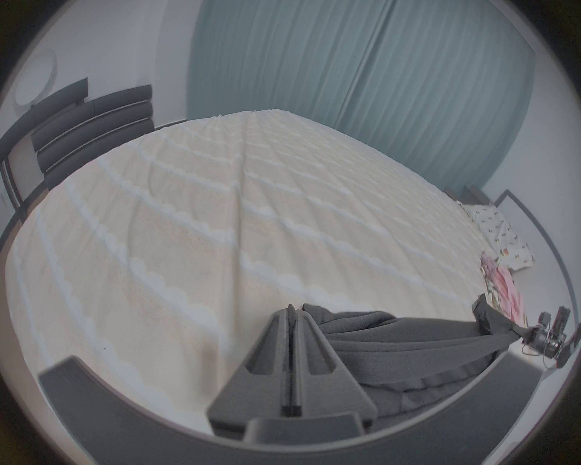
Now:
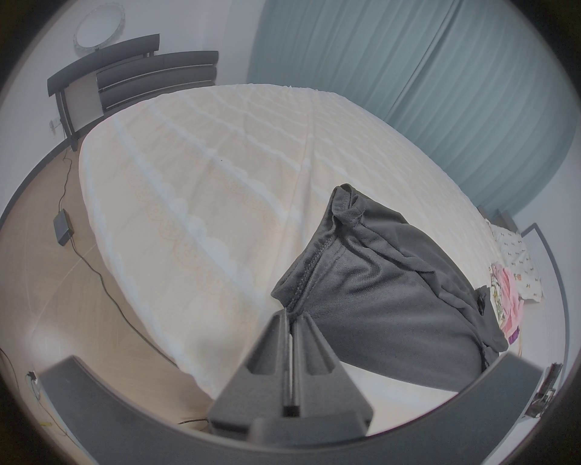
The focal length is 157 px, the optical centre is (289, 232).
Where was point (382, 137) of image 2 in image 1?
[339, 155]
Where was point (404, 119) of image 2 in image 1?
[355, 119]
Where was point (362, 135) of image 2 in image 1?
[316, 164]
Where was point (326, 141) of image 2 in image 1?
[263, 210]
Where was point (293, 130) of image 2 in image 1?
[207, 208]
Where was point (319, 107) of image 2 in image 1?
[256, 135]
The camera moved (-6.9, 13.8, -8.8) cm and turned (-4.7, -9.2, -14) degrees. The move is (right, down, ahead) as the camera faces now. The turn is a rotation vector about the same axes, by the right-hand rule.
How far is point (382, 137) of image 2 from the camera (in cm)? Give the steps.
Same point in image 1: (339, 155)
Lens distortion: too large to triangulate
Depth ≈ 50.8 cm
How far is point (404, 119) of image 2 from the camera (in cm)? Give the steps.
Same point in image 1: (355, 119)
Lens distortion: too large to triangulate
Depth ≈ 96.0 cm
